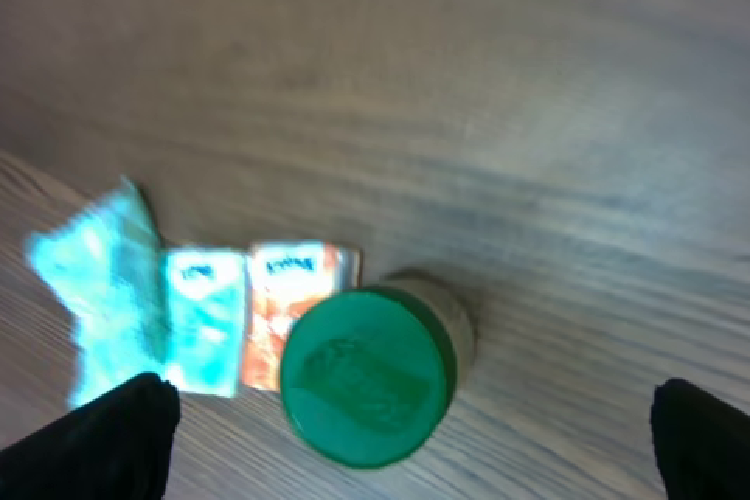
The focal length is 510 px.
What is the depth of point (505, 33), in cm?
26.6
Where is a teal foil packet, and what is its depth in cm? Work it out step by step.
Position in the image: (205, 272)
Opposite edges: (206, 249), (206, 393)
Size in pixels = 393 − 249 = 144 px
Real size ≈ 7.5 cm
Depth = focal length × real size ÷ size in pixels = 510 × 7.5 ÷ 144 = 26.6 cm
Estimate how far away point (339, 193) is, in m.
0.28
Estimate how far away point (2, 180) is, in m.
0.33
